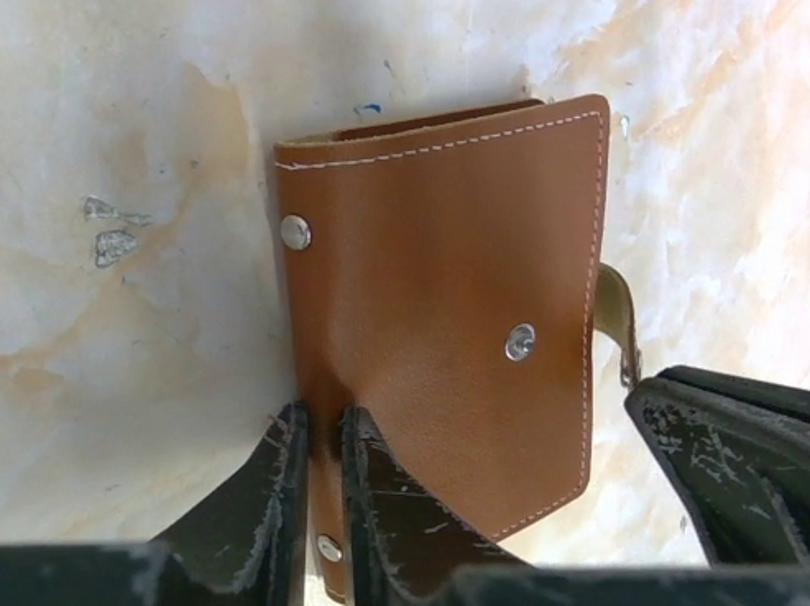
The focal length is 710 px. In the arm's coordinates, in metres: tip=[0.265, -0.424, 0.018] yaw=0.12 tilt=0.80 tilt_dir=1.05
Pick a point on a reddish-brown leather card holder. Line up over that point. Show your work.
Reddish-brown leather card holder: at (441, 206)
Spot straight below the gripper: (306, 414)
Gap right in the picture ≈ 0.025 m
Gap up in the picture ≈ 0.045 m
Picture right, in the arm's axes = (cos(yaw), sin(yaw)) = (cos(0.12), sin(0.12)) = (0.993, 0.120)
Picture up, in the arm's axes = (-sin(yaw), cos(yaw)) = (-0.120, 0.993)
Move = gap right * picture right + gap up * picture up = 0.025 * (0.993, 0.120) + 0.045 * (-0.120, 0.993) = (0.019, 0.048) m
Goal = tip + move = (0.265, -0.424) + (0.019, 0.048) = (0.284, -0.376) m
Length of the move = sqrt(0.019^2 + 0.048^2) = 0.052 m
Lined up before moving (within 0.02 m)? 0.052 >= 0.02, so no
